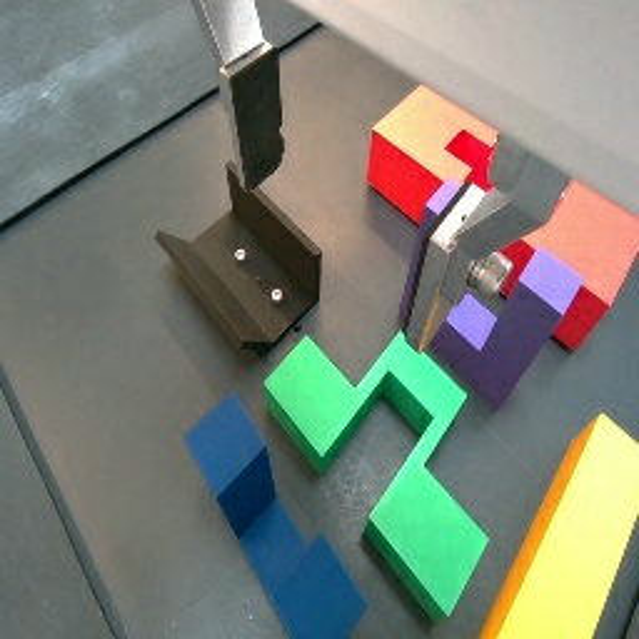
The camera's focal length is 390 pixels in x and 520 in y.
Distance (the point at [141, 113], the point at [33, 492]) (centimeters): 32
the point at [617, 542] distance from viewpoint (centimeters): 23
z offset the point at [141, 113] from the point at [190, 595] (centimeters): 20
